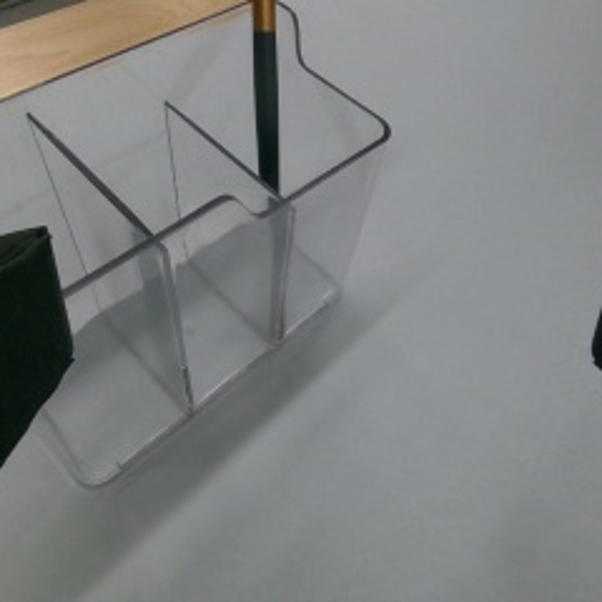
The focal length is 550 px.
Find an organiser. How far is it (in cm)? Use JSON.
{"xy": [111, 156], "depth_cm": 17.0}
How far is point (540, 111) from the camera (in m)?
0.320
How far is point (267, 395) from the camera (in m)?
0.205
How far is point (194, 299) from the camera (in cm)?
14.1
